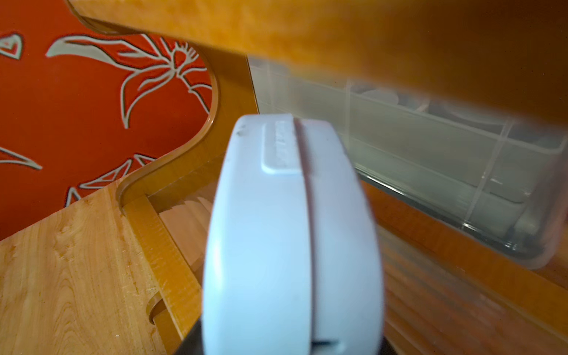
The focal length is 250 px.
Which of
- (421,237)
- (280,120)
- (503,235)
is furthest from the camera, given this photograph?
(503,235)

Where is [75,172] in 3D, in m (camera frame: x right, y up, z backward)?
(-0.439, 0.010, -0.519)

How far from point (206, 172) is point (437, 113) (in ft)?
0.648

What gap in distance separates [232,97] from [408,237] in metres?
0.182

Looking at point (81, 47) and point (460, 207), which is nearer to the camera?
point (460, 207)

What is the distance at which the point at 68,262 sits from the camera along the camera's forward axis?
1.272ft

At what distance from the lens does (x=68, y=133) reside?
1.576 feet

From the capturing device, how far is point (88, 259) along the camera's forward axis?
1.272ft

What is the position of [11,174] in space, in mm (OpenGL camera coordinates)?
(-507, 5, -459)

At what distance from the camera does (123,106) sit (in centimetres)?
51.7

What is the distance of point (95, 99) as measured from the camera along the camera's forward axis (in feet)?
1.582

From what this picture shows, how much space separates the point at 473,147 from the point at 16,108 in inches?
25.64

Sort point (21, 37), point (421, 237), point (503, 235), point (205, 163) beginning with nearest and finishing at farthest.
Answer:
point (421, 237) < point (503, 235) < point (205, 163) < point (21, 37)

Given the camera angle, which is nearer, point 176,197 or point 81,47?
point 176,197

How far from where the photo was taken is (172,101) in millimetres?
571

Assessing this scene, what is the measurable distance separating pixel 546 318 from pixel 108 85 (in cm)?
63.9

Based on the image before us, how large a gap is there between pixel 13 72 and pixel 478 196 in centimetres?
65.4

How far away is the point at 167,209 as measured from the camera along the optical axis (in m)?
0.220

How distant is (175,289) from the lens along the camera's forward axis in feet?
0.493

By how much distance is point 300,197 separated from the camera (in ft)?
0.199

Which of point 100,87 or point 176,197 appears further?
point 100,87

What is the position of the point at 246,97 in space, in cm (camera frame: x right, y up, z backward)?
(-3.7, 7.4, -24.3)

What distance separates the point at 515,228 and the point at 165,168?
0.272 meters
